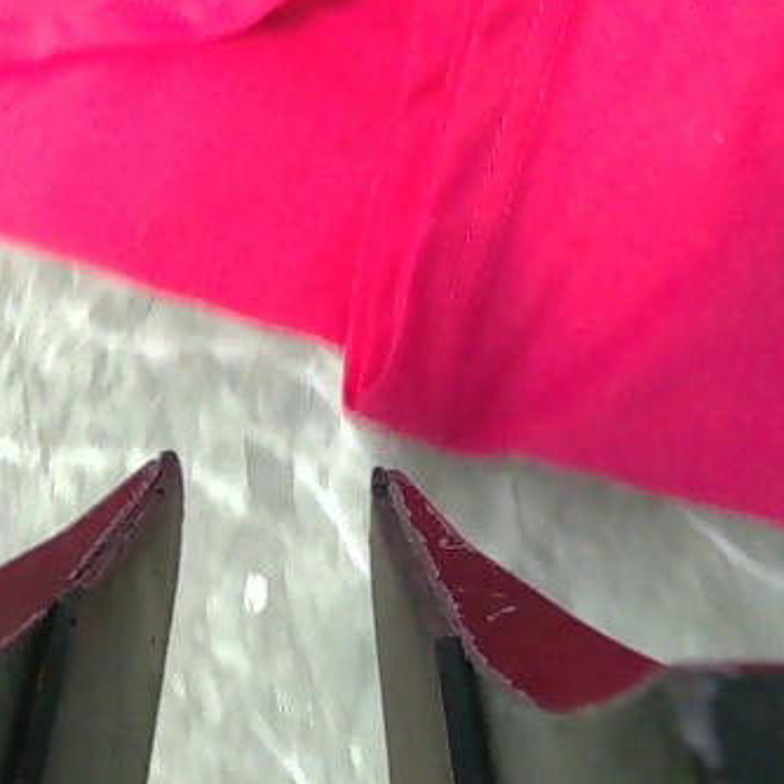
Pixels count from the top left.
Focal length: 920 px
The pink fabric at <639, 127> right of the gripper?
Yes
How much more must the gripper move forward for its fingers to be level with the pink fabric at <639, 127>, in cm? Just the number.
9.0
